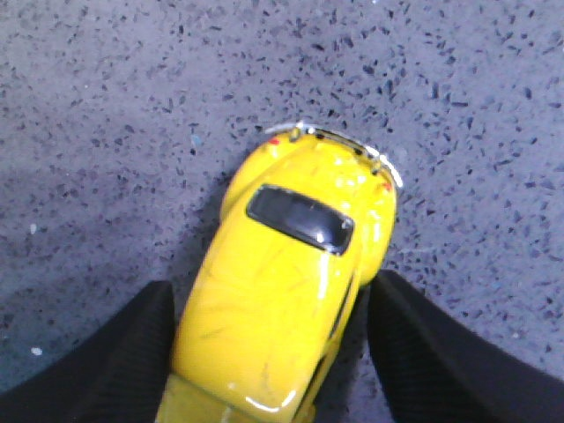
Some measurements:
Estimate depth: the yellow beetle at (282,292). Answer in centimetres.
~10 centimetres

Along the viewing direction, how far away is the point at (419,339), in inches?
~3 inches

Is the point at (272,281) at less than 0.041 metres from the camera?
No

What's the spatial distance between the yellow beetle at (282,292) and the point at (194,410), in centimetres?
~4 centimetres

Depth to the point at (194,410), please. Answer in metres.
~0.10 metres

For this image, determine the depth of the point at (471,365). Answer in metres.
~0.07 metres

